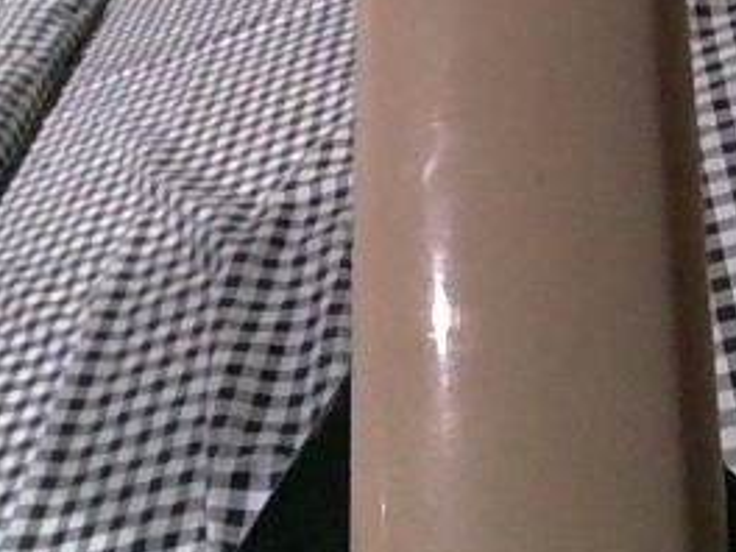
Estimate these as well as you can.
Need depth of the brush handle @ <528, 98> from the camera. The camera is 70 mm from the brush handle @ <528, 98>.
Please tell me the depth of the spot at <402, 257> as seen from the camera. 71 mm.
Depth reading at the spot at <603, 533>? It's roughly 66 mm from the lens.
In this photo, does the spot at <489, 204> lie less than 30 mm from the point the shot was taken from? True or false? False
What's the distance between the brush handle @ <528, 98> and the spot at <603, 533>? approx 27 mm
